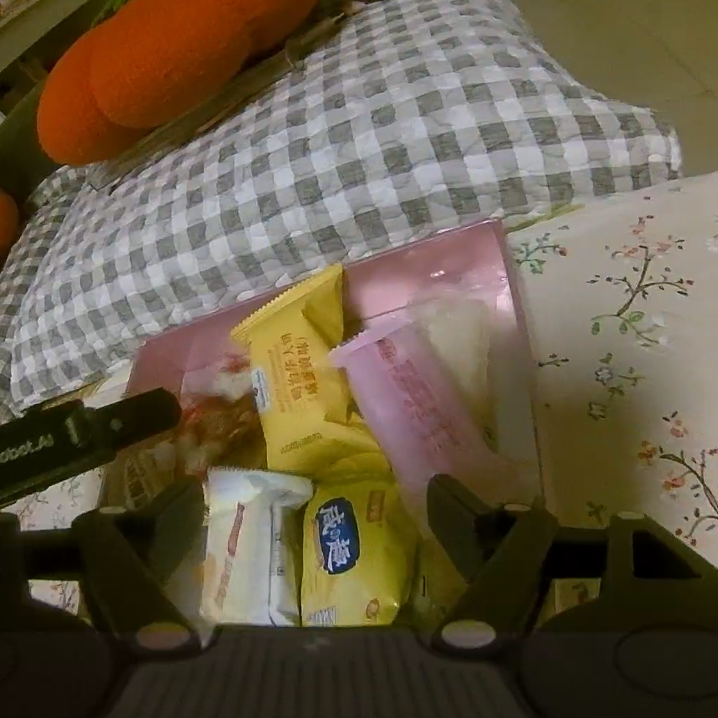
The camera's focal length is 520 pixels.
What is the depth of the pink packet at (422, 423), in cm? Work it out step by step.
Real size ≈ 3.6 cm
Opposite edges: (380, 445), (462, 403)
Size in the image = √((462 − 380)² + (445 − 403)²) = 92 px
Distance = focal length × real size ÷ size in the image = 520 × 3.6 ÷ 92 = 20.3 cm
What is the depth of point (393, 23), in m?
0.379
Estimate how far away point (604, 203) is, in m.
0.261
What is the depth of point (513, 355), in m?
0.247
